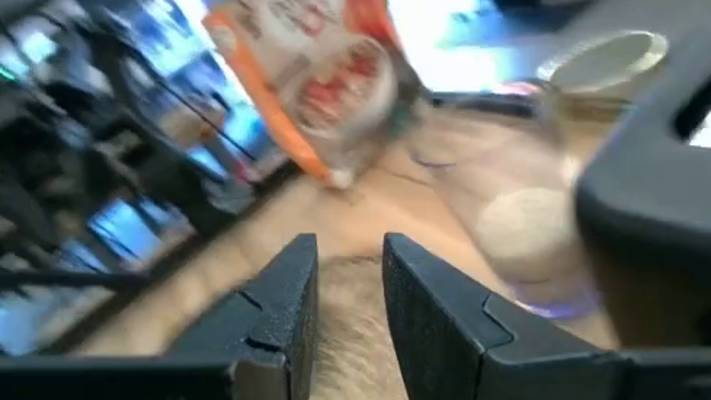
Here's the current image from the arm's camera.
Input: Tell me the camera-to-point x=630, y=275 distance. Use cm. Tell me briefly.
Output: The distance between the lens and point x=630, y=275 is 14.6 cm.
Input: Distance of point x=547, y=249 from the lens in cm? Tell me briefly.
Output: Seen from the camera, point x=547, y=249 lies at a depth of 28.3 cm.
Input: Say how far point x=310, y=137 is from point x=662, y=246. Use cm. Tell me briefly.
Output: Point x=310, y=137 and point x=662, y=246 sit about 47.6 cm from each other.
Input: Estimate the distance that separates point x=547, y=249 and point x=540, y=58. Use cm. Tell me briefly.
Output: In the real scene, point x=547, y=249 and point x=540, y=58 are separated by 265.8 cm, point to point.
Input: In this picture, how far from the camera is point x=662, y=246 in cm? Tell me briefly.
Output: Point x=662, y=246 sits 13.3 cm from the camera.
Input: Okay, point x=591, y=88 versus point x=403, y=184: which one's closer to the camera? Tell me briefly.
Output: Between point x=403, y=184 and point x=591, y=88, the nearer to the camera turns out to be point x=591, y=88.
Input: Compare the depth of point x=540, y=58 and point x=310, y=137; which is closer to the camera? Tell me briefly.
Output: Between point x=540, y=58 and point x=310, y=137, the lens is nearest to point x=310, y=137.
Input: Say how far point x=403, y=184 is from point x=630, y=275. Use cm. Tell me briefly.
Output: The Euclidean distance from point x=403, y=184 to point x=630, y=275 measures 41.2 cm.
